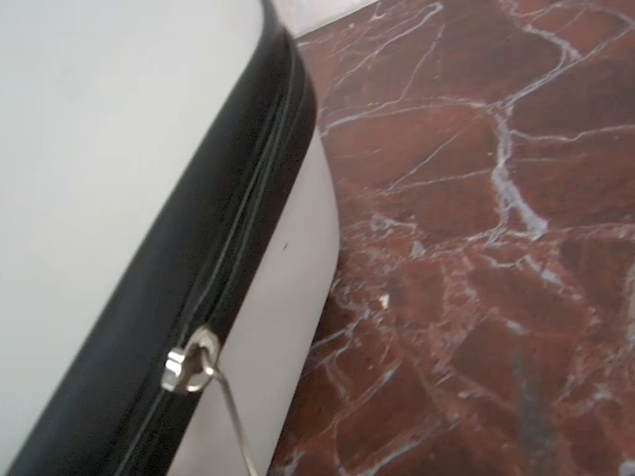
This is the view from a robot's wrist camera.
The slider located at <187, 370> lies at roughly 0.082 m from the camera.
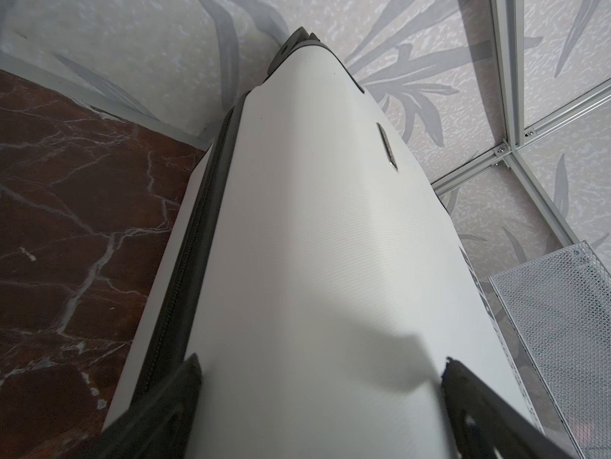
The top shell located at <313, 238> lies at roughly 0.101 m from the camera.
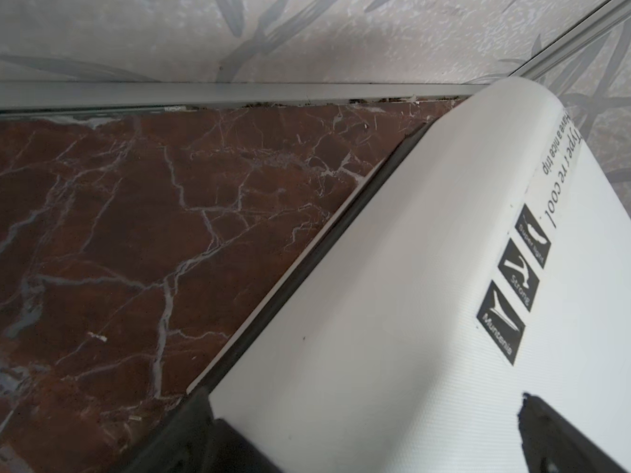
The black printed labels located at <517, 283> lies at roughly 0.140 m from the camera.
